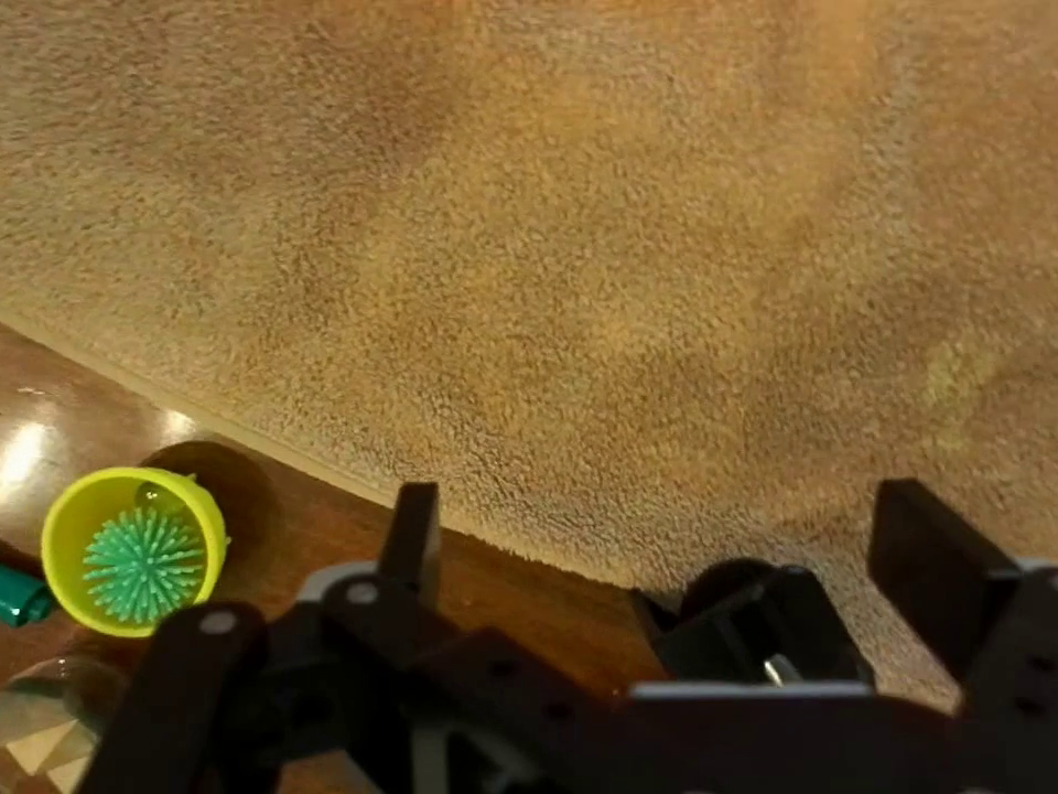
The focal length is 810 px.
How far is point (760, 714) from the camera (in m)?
0.093
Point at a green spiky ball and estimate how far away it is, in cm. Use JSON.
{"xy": [143, 549], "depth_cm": 27.2}
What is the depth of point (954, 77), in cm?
27.8
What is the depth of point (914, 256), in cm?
28.7
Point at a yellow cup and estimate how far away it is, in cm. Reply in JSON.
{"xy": [99, 494], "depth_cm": 27.1}
